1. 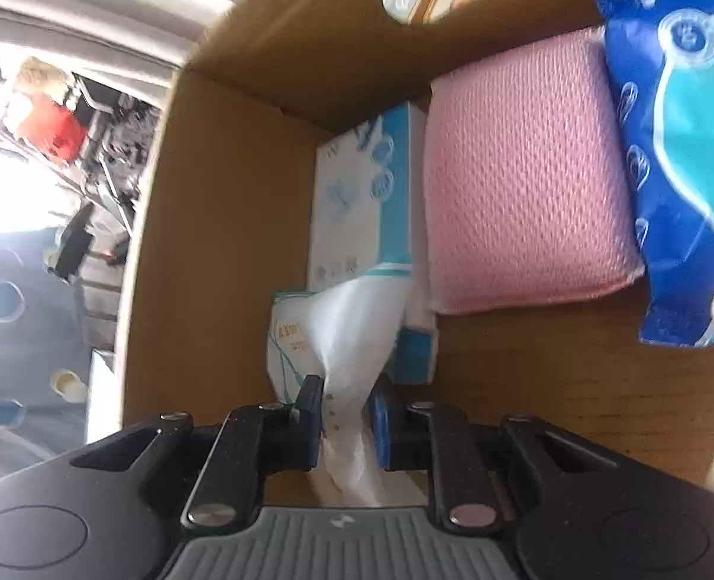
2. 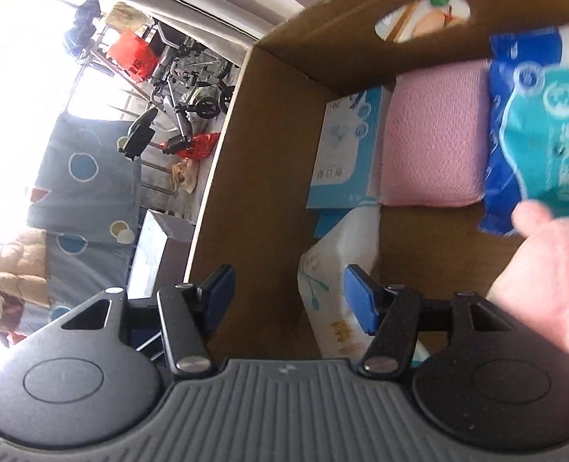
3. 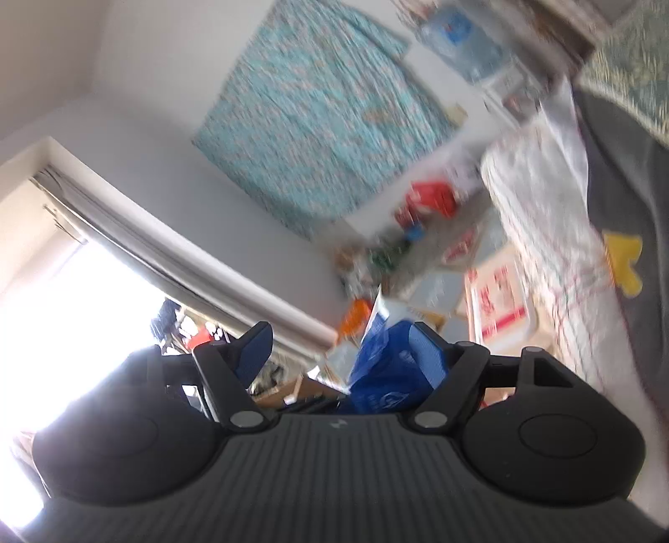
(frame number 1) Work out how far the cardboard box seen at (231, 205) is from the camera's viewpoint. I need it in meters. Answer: 0.213
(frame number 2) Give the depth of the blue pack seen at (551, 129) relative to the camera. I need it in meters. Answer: 0.112
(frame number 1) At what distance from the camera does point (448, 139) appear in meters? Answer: 0.171
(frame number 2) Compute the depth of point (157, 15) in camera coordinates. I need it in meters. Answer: 1.119
